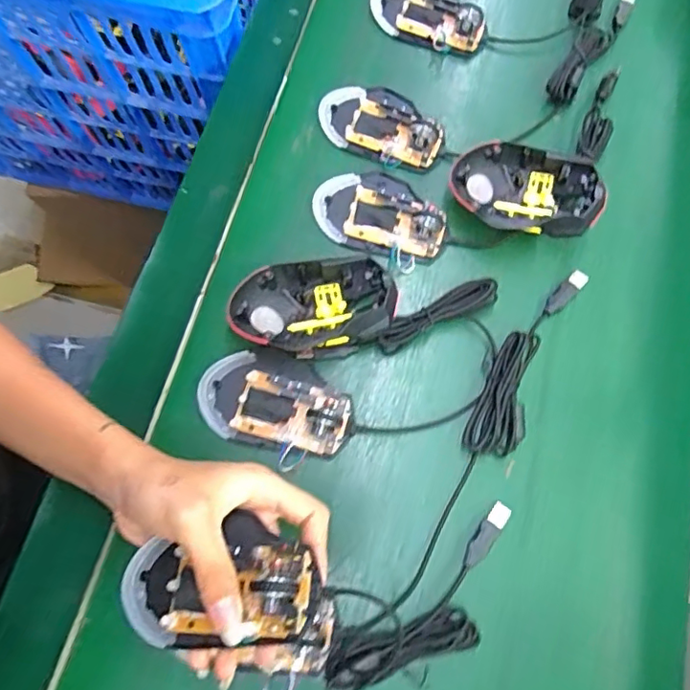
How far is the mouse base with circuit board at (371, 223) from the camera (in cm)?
45.2
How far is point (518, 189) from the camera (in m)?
0.431
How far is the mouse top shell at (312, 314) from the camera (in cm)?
41.2
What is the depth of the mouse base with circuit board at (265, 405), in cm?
40.0
